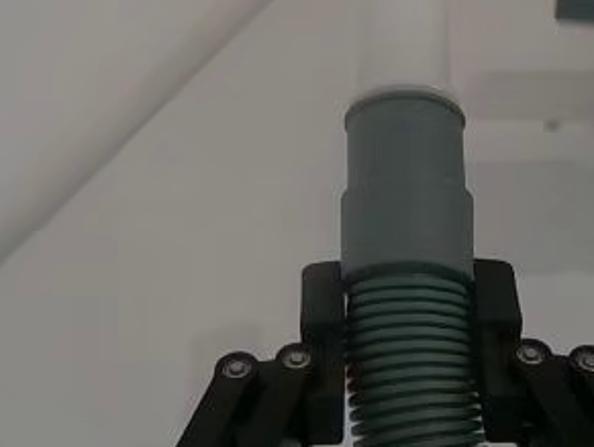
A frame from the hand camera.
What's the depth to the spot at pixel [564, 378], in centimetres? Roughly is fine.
14 cm
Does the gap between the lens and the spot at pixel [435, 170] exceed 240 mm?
no
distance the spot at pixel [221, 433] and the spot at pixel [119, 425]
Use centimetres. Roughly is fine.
17 cm
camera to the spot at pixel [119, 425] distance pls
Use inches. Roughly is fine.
11 in
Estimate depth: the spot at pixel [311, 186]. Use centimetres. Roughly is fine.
33 cm
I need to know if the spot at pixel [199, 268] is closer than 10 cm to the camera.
no
